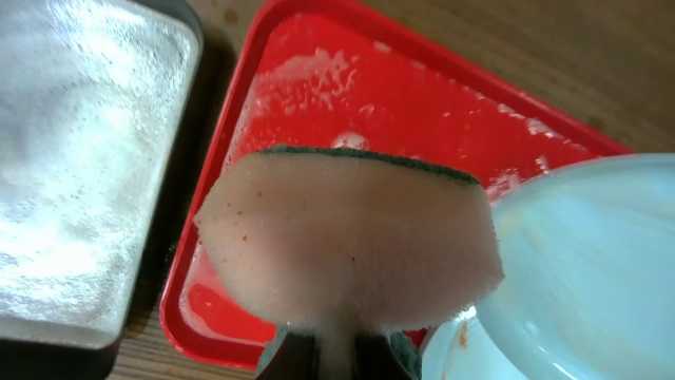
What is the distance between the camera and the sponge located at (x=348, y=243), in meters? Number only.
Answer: 0.072
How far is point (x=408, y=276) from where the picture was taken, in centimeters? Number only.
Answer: 7.5
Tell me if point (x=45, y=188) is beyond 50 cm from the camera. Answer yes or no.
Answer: No.
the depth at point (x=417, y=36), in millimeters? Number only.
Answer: 252
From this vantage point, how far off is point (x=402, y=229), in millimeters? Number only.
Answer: 74
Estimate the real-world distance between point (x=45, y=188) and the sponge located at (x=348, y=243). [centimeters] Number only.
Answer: 25.5
